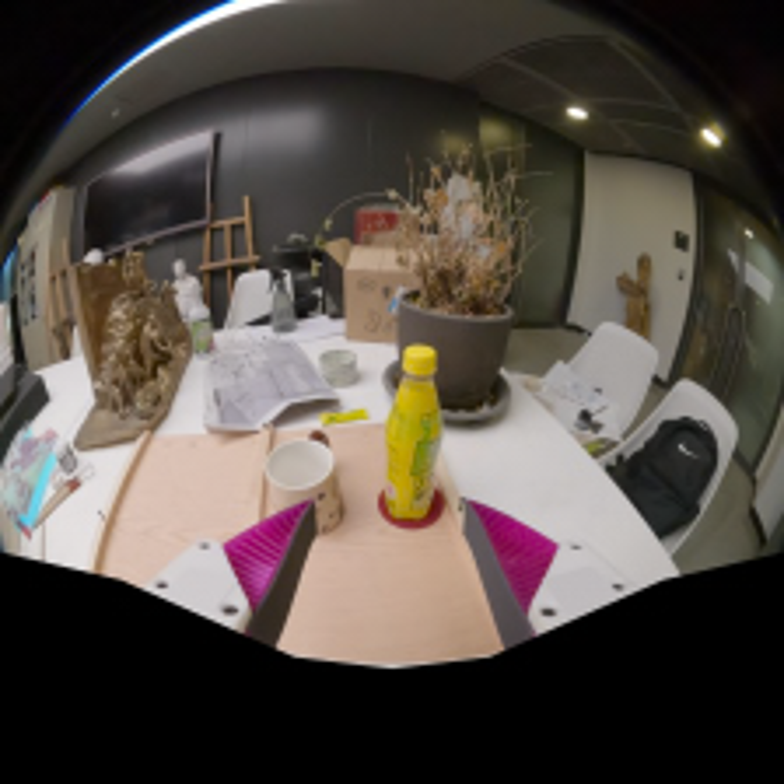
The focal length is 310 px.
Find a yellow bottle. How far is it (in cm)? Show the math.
Location: (414, 421)
Edge pixels: (386, 434), (439, 434)
Apparent size = 439 - 386 = 53 px
Real size ≈ 5.4 cm
Distance = focal length * real size / apparent size = 310 * 5.4 / 53 = 31.6 cm
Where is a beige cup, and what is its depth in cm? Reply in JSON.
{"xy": [302, 470], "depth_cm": 38.4}
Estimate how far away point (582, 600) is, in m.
0.060
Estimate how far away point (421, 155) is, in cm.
207.2
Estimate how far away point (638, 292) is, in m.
2.355
